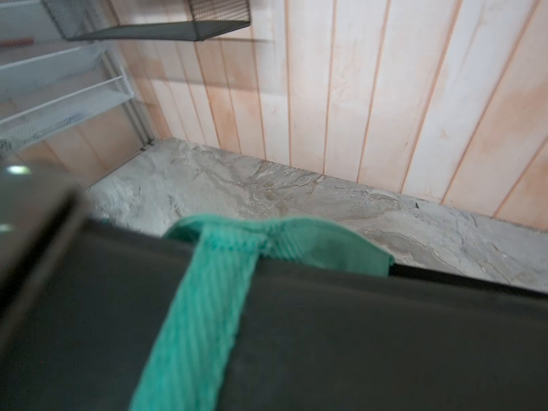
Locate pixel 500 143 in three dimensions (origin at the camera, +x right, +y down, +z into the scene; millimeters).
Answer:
(307, -79, 301)

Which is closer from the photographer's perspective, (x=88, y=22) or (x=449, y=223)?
(x=449, y=223)

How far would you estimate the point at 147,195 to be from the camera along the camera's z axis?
0.51 meters

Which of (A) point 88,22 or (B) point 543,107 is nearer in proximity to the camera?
(B) point 543,107

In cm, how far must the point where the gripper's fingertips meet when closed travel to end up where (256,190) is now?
38.8

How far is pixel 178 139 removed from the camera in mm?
680

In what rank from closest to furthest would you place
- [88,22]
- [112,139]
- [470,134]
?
[470,134], [88,22], [112,139]

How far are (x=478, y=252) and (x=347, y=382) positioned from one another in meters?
0.38

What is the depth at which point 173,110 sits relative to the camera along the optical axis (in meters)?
0.61

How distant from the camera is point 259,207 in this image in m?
0.44

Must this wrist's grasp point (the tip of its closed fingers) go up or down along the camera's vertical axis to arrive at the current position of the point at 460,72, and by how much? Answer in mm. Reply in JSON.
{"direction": "up", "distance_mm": 209}

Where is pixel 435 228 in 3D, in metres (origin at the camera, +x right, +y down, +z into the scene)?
(0.253, 0.034, 0.352)

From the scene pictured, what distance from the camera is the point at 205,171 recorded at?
1.800 feet

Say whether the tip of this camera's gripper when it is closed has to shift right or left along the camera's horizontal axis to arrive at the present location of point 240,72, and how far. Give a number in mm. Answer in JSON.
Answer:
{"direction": "left", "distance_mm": 69}

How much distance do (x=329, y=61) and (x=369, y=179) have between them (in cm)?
20.9

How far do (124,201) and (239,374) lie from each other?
55.6 cm

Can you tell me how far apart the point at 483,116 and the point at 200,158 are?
549 mm

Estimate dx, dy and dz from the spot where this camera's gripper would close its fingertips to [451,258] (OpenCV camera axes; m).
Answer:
(0.245, 0.020, 0.219)

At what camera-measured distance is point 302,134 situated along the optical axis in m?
0.46

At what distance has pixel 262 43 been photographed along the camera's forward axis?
0.39 metres

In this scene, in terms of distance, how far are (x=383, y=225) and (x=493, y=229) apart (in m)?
0.16

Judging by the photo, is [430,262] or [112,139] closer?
[430,262]

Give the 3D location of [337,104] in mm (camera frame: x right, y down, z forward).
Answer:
(111, -165, 399)

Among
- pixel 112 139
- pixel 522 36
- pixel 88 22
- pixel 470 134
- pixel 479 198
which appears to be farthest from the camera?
pixel 112 139

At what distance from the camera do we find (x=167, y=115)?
636mm

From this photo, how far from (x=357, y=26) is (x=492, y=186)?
0.30 metres

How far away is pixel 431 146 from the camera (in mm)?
351
